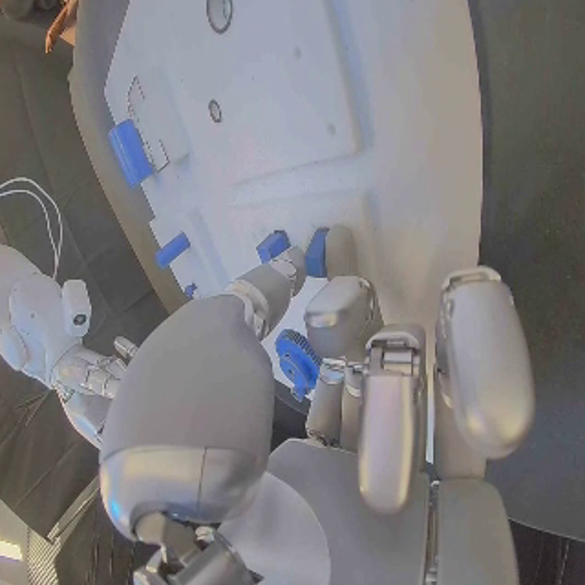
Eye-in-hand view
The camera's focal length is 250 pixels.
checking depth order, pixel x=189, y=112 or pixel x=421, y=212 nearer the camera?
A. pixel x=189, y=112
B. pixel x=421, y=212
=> B. pixel x=421, y=212
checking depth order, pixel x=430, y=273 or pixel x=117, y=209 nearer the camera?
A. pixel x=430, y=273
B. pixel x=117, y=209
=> A. pixel x=430, y=273
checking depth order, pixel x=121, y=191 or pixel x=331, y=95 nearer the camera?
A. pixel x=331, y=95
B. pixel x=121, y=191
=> A. pixel x=331, y=95
